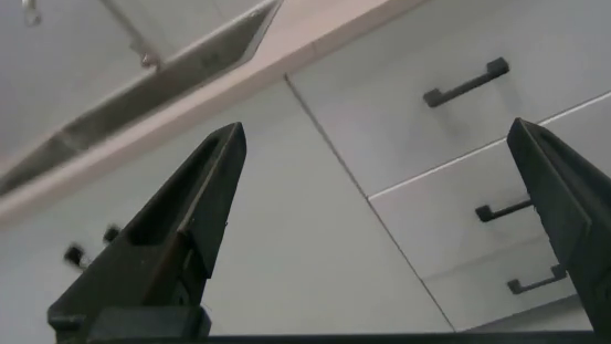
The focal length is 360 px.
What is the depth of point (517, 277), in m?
0.681
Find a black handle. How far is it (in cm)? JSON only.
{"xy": [435, 96], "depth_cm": 45.3}
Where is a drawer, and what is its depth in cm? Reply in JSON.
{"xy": [532, 16], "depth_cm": 41.8}
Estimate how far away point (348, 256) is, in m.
0.605
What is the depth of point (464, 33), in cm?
42.2
